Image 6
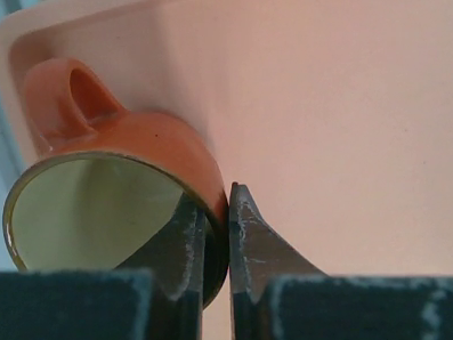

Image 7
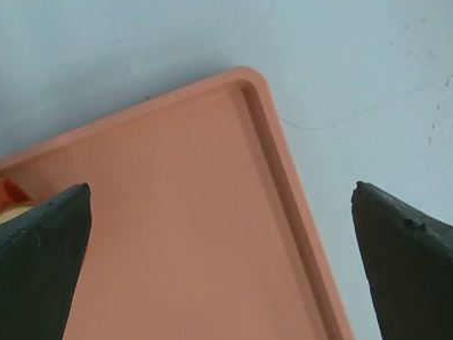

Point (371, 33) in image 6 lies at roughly 14.7 centimeters from the camera.
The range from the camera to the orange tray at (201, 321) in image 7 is 34.2 centimeters.
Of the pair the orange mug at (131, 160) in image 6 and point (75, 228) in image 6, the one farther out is point (75, 228) in image 6.
